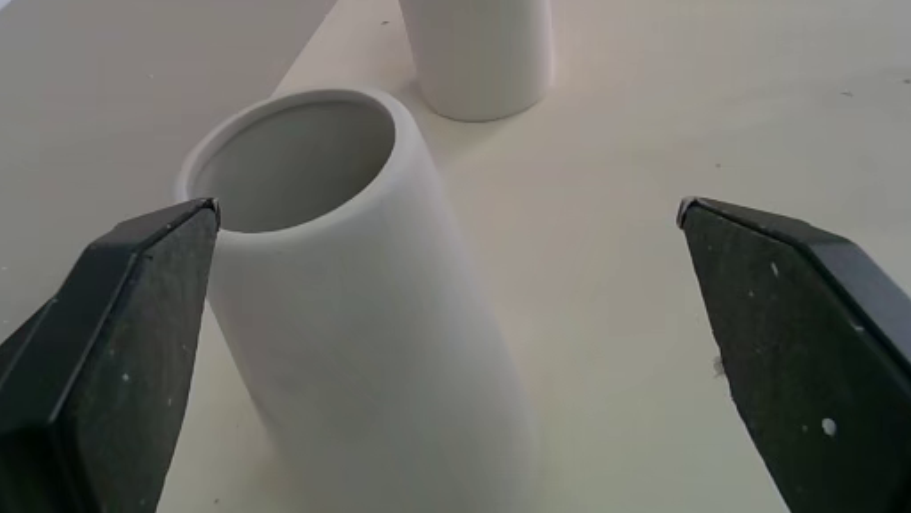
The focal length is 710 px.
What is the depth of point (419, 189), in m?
0.162
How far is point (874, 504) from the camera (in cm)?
6.4
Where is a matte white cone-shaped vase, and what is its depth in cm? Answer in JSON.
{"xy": [354, 332], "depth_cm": 16.3}
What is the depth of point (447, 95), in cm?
37.3
